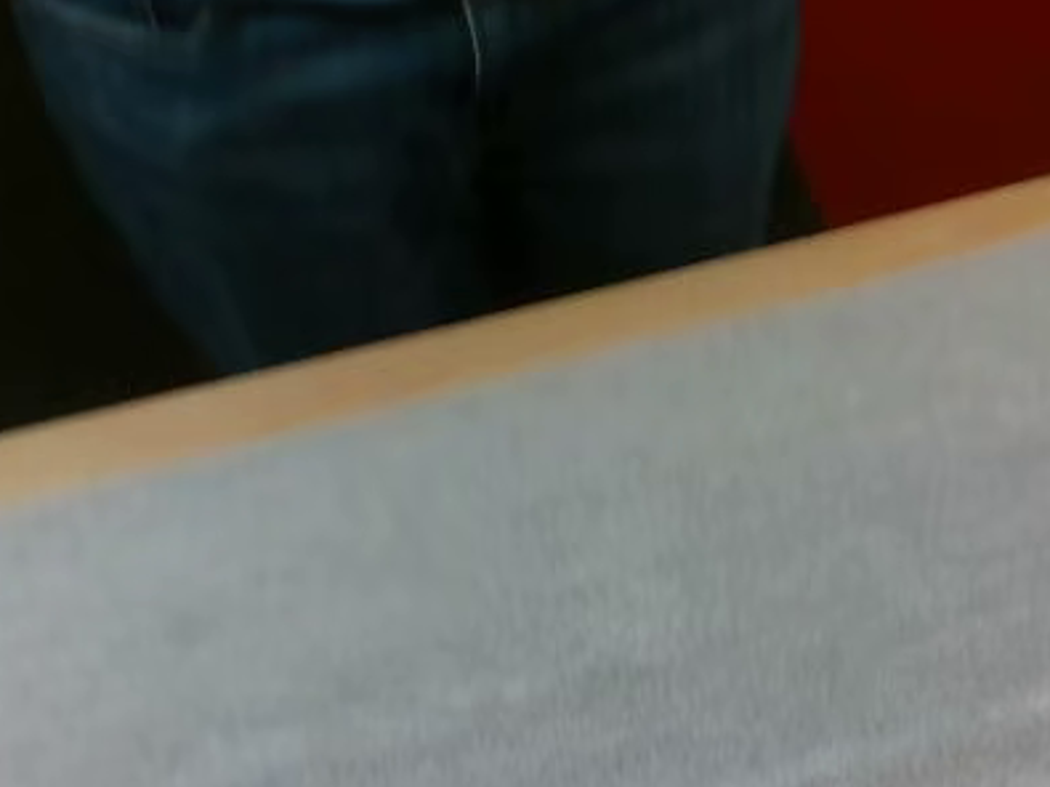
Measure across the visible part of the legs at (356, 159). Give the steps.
Actual span: about 32.3 cm
Opposite edges: (75, 159), (780, 159)
Span in pixels = 780 - 75 = 705 px
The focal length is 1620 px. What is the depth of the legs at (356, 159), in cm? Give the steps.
Distance from the camera = focal length * actual span / span in pixels = 1620 * 32.3 / 705 = 74.2 cm
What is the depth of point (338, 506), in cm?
66.3
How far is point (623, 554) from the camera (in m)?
0.641
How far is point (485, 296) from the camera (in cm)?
77.9
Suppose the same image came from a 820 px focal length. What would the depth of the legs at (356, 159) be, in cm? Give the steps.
Distance from the camera = focal length * actual span / span in pixels = 820 * 32.3 / 705 = 37.6 cm
